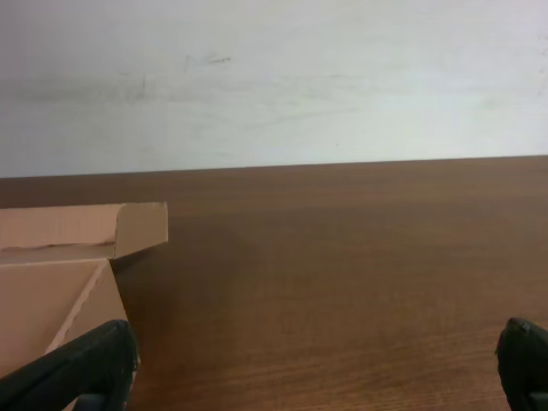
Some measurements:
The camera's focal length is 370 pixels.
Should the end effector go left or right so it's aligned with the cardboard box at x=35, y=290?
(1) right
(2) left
2
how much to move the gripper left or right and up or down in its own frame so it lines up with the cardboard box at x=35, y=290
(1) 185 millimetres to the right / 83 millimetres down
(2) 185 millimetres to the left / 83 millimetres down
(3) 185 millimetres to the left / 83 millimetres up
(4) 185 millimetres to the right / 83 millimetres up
2
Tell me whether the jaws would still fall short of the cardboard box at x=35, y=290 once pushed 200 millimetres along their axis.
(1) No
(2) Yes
1
